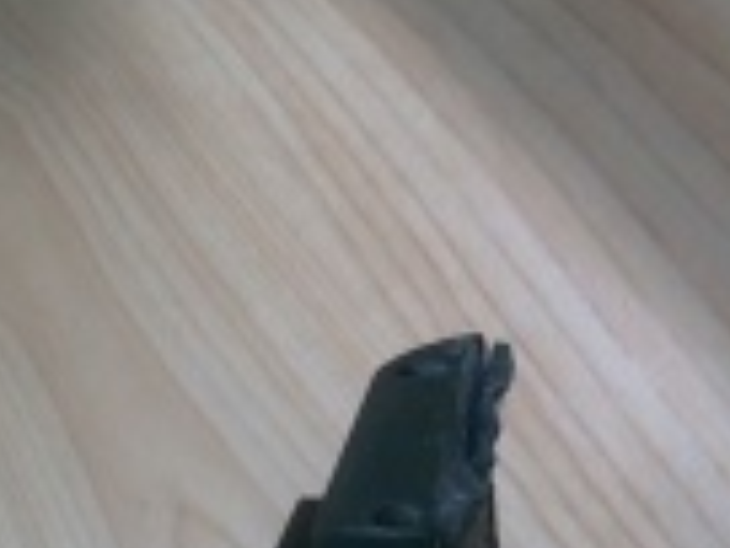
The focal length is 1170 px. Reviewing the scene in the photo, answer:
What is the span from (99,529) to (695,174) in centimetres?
11.2

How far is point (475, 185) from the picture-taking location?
19.5 cm

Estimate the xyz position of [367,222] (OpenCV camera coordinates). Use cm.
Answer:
(0.1, -0.8, 20.2)

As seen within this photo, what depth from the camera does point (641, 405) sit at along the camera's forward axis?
6.39 inches

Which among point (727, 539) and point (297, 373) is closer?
point (727, 539)

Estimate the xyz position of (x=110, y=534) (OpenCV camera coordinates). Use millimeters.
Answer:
(-41, 43, 197)

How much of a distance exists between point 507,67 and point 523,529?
0.08m

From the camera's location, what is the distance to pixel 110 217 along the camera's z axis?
23.3cm

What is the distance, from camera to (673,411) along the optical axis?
15.9cm

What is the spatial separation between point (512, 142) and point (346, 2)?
53 millimetres

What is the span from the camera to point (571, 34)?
0.658ft

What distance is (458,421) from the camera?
88 millimetres

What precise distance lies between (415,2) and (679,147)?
0.07m

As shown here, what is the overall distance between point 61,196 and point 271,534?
9.2cm

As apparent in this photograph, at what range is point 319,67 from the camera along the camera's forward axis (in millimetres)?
226

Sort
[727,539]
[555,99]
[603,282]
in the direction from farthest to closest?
[555,99] > [603,282] > [727,539]

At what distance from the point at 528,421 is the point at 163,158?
0.10m

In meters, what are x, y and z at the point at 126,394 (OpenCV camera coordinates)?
(-0.040, 0.021, 0.210)

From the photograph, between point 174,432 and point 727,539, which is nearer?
point 727,539

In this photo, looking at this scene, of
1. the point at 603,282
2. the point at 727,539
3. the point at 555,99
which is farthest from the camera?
the point at 555,99

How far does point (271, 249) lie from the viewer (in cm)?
21.0

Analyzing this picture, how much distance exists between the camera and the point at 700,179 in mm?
175
